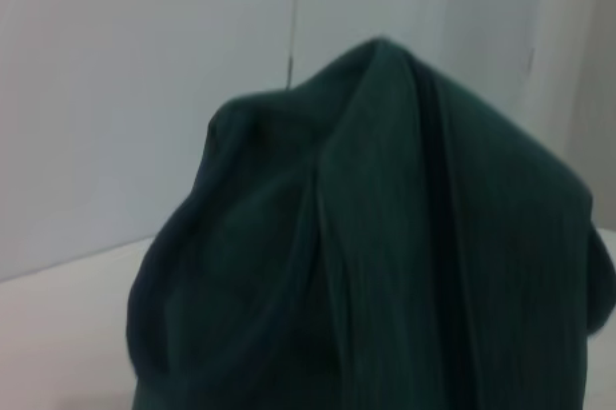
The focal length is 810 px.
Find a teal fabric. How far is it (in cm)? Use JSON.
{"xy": [290, 337], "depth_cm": 25.9}
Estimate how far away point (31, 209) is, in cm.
55.0
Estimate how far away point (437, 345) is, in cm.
24.9
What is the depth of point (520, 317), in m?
0.253
